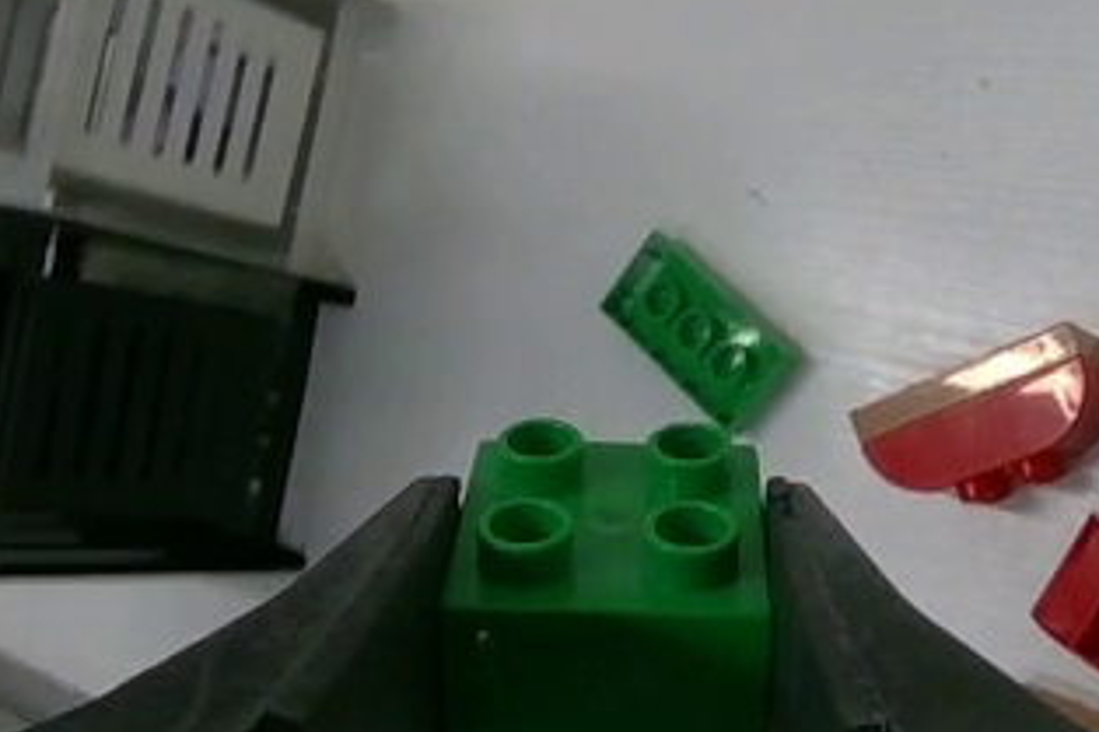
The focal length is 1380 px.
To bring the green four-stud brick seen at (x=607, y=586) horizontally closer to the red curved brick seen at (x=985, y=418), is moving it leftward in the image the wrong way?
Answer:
yes
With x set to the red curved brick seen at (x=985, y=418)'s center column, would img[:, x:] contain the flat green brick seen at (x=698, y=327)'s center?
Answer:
no
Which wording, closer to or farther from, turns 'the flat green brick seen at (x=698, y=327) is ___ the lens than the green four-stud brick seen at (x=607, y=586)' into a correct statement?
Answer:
farther from
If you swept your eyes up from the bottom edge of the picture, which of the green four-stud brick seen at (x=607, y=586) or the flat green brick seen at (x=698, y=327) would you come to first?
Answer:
the green four-stud brick
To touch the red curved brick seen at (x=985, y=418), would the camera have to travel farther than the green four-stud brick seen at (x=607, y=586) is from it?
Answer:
yes
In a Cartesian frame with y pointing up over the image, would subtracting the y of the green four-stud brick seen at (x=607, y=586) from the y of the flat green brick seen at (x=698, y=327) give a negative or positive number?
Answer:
positive
